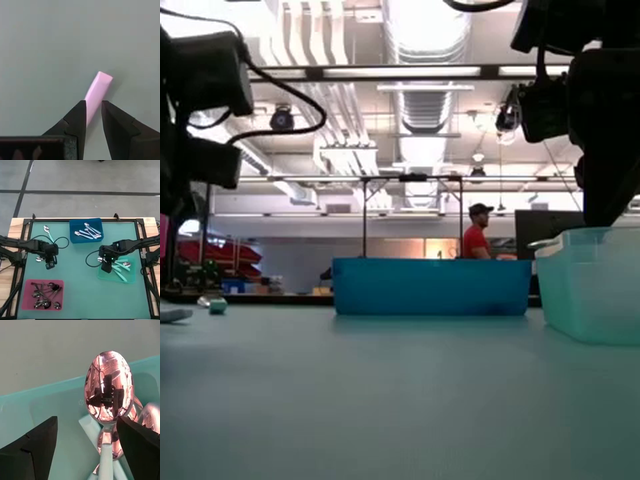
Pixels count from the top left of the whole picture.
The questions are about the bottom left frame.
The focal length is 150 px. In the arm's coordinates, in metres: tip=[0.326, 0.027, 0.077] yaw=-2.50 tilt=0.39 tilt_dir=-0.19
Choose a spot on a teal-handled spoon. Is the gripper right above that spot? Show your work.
Teal-handled spoon: at (108, 390)
Going straight down, the gripper lands at: (94, 420)
Error right in the image ~ 0.011 m
Error up in the image ~ 0.024 m
Image right, in the arm's axes = (cos(yaw), sin(yaw)) = (cos(-2.50), sin(-2.50)) = (-0.801, -0.598)
Image up, in the arm's axes = (-sin(yaw), cos(yaw)) = (0.598, -0.801)
Move = error right * image right + error up * image up = 0.011 * (-0.801, -0.598) + 0.024 * (0.598, -0.801) = (0.006, -0.026) m
Target = tip + move = (0.326, 0.027) + (0.006, -0.026) = (0.332, 0.001) m
Distance to move = sqrt(0.006**2 + (-0.026)**2) = 0.027 m
Lined up (within 0.02 m)? 0.027 >= 0.02, so no
